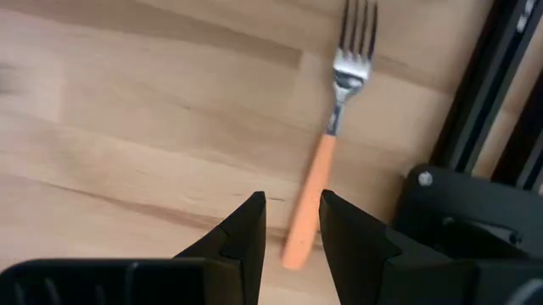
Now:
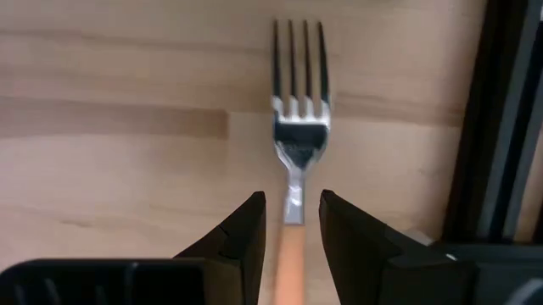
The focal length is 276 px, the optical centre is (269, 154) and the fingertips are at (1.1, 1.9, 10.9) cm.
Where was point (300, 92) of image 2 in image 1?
[355, 49]
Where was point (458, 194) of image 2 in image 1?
[442, 140]
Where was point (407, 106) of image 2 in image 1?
[421, 73]
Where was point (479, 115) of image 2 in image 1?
[466, 87]
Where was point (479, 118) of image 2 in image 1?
[466, 89]
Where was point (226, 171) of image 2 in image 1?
[292, 93]
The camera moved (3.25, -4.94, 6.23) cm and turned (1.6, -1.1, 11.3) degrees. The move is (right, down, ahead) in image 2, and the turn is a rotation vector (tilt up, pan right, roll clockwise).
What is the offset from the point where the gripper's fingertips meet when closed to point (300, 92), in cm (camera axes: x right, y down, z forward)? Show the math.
In image 1: (355, 49)
Lens distortion: small
Without the rotation = (355, 49) rotated by (-1.6, 1.1, -11.3) degrees = (338, 42)
Parallax in y = 42 - 92 = -50 px
Pixels from centre = 42 - 154 = -112 px
Depth = (focal length * move down - pixels from centre * move ahead) / parallax = (276 * (-4.94) - (-112) * 6.23) / (-50) = (-1363.44 - (-697.76)) / (-50) = -665.68 / (-50) = 13.3 cm
Right of the camera = (x - centre x) * depth / focal length = (300 - 269) * 13.3 / 276 = 1.5 cm
Down from the camera = (y - centre y) * depth / focal length = (92 - 154) * 13.3 / 276 = -3.0 cm
Offset = (right, down, depth) - fingertips = (1.5, -3.0, 13.3) - (1.1, 1.9, 10.9) = (0.4, -4.9, 2.4) cm
Would closing now pinch that exact spot? no
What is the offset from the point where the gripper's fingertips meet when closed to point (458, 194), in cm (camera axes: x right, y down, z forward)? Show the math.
In image 1: (442, 140)
Lens distortion: small
Without the rotation = (442, 140) rotated by (-1.6, 1.1, -11.3) degrees = (444, 113)
Parallax in y = 113 - 194 = -81 px
Pixels from centre = 113 - 154 = -41 px
Depth = (focal length * move down - pixels from centre * move ahead) / parallax = (276 * (-4.94) - (-41) * 6.23) / (-81) = (-1363.44 - (-255.43)) / (-81) = -1108.01 / (-81) = 13.7 cm
Right of the camera ≈ 9.6 cm
Down from the camera ≈ 2.0 cm
Offset = (right, down, depth) - fingertips = (9.6, 2.0, 13.7) - (1.1, 1.9, 10.9) = (8.5, 0.1, 2.8) cm
Would closing now pinch that exact spot? no
